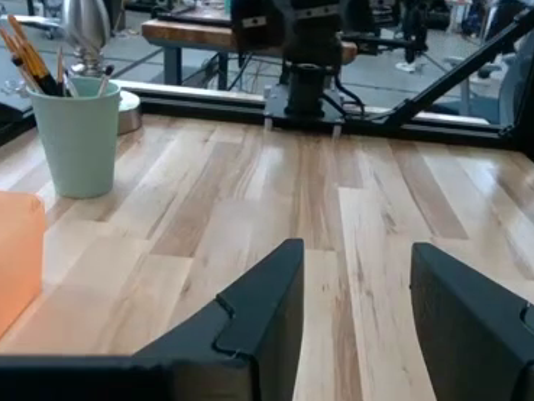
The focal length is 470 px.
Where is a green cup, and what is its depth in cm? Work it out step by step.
Location: (77, 120)
Opposite edges: (44, 147), (116, 128)
Apparent size = √((116 − 44)² + (147 − 128)²) = 74 px
Real size ≈ 6.8 cm
Depth = focal length × real size / apparent size = 470 × 6.8 / 74 = 43.2 cm
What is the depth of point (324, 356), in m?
0.320
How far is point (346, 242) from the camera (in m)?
0.459
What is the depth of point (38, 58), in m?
0.418
